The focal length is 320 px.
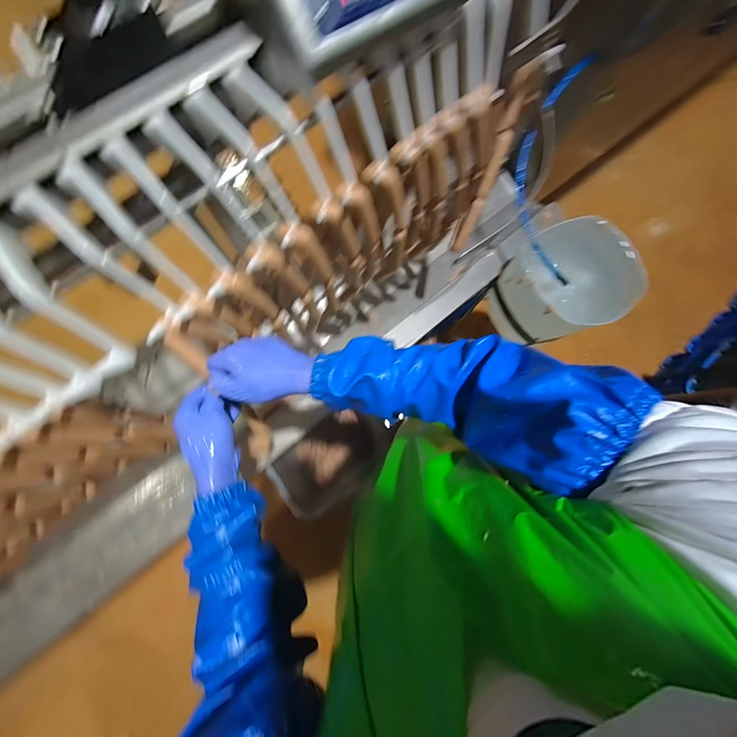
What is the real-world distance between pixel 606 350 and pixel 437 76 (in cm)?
168.3

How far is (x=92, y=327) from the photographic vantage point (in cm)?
36.5

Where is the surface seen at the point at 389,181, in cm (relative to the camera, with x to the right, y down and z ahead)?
(3.1, -26.6, 44.9)

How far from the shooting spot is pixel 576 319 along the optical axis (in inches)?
31.65

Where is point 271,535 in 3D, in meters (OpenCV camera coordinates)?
(-0.348, 0.601, 1.132)

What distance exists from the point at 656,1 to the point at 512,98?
0.363 m

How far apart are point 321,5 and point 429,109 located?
0.182m

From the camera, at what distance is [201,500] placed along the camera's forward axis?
35.6 centimetres

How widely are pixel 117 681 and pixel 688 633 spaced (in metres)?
1.946

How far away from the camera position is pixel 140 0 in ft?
0.989

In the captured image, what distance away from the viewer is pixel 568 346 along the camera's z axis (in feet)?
5.536

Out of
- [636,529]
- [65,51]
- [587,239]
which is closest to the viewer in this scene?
[636,529]

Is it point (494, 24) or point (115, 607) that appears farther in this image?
point (115, 607)

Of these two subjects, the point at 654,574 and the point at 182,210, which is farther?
the point at 182,210

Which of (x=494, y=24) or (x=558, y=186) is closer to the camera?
(x=494, y=24)

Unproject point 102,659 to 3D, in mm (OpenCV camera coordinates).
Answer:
(-1058, 1155, 1252)

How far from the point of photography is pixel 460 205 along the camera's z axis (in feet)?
2.029

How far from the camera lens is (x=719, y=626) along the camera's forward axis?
138mm

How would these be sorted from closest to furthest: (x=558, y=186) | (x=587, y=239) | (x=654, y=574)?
(x=654, y=574) < (x=587, y=239) < (x=558, y=186)

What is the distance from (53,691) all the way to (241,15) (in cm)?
216.5

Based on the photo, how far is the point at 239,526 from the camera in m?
0.364

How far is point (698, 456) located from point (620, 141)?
2630mm

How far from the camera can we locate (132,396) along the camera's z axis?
2.632 feet
